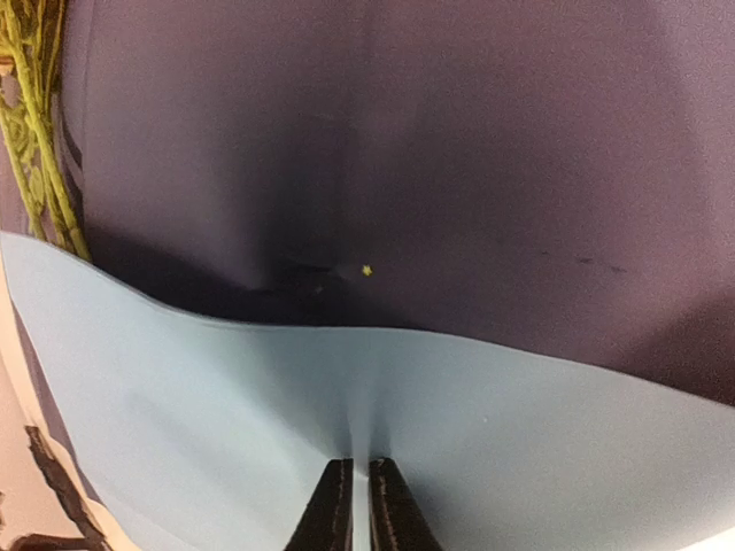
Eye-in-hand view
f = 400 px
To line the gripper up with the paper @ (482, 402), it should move 2 centimeters right and 3 centimeters up.
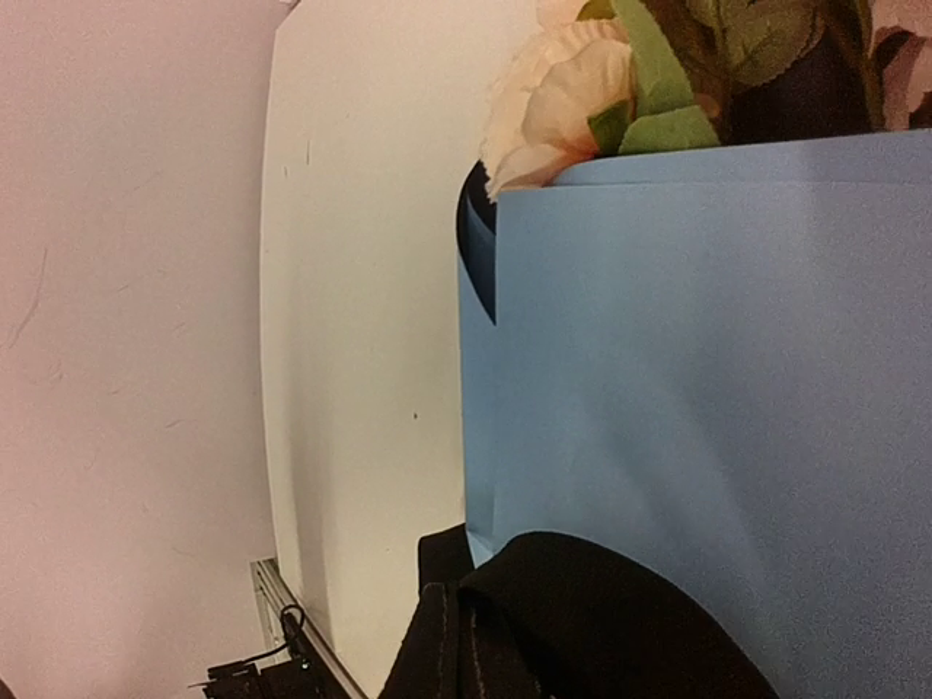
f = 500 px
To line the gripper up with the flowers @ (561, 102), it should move 2 centimeters right and 9 centimeters up.
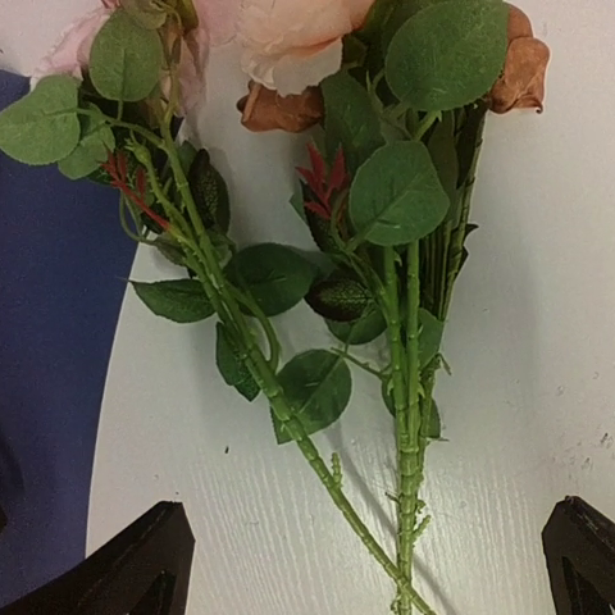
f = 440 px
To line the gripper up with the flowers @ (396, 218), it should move 1 centimeter right and 5 centimeters up.
